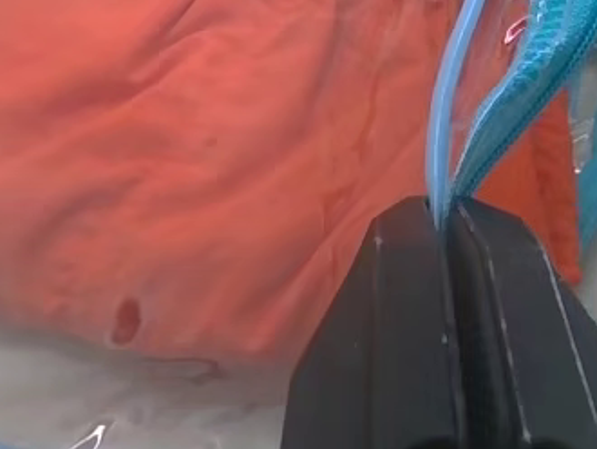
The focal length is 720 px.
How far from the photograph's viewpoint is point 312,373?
0.212ft

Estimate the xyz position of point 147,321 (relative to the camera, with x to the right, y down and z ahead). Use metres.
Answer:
(-0.030, 0.019, 0.148)

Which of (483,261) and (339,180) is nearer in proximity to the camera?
(483,261)

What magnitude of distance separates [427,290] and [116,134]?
11.4cm

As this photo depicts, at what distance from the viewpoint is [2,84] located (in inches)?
6.89

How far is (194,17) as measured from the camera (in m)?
0.182

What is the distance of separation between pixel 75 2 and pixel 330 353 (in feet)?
0.488

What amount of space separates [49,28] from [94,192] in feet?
0.164

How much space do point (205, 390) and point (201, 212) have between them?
1.41 inches

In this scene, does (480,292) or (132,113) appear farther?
(132,113)

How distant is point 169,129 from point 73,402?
6.1cm

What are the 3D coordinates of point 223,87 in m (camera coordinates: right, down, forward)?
(-0.017, -0.032, 0.170)

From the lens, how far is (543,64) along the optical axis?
9.0 centimetres

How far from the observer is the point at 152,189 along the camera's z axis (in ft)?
0.515

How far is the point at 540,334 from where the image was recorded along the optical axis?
6.4 cm

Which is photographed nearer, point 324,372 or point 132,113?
point 324,372

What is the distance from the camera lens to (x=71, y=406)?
15.6 cm

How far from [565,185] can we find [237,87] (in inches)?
3.07

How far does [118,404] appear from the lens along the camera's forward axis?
154mm

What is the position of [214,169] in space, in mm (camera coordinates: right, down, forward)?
(-18, -12, 157)

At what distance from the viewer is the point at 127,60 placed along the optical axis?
17.5cm
